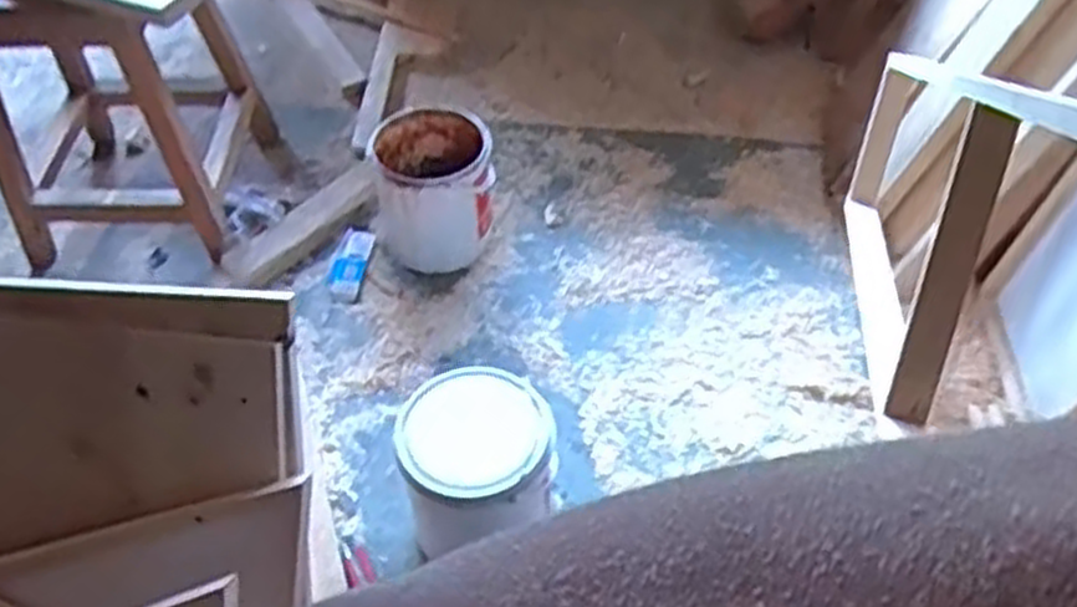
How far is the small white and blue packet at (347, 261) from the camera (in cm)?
155.3
